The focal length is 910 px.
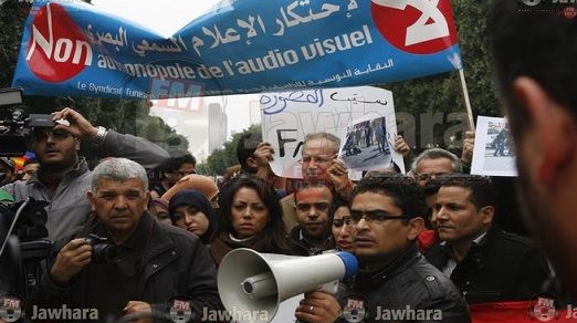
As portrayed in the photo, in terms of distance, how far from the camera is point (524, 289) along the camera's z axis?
433 cm

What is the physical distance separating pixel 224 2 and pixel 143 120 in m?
2.34

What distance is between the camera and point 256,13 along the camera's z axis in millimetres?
6337

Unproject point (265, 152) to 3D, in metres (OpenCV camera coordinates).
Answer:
(-0.16, -0.07, 6.64)

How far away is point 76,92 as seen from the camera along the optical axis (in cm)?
650

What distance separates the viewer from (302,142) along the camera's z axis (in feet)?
22.0

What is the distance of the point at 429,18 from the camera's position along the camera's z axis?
614 cm

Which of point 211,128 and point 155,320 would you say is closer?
point 155,320

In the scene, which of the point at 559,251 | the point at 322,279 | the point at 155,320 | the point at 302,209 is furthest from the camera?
the point at 302,209

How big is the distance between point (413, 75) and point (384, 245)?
2.50m

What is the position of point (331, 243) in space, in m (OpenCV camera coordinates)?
(0.24, 0.46, 5.08)

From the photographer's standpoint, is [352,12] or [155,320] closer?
[155,320]

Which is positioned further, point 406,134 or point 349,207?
point 406,134

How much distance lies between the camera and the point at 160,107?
21.5 ft

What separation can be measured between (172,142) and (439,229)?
3.54m

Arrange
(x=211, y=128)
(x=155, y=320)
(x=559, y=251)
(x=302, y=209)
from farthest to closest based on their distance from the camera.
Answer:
(x=211, y=128) → (x=302, y=209) → (x=155, y=320) → (x=559, y=251)

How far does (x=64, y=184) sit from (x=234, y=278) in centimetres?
241

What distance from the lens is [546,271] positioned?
14.1 feet

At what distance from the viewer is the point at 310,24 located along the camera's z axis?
20.5 feet

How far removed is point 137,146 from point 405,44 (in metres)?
1.91

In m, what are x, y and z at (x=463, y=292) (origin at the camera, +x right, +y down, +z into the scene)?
(0.86, 0.64, 4.46)

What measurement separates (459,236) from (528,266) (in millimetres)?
441

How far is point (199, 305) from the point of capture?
426cm
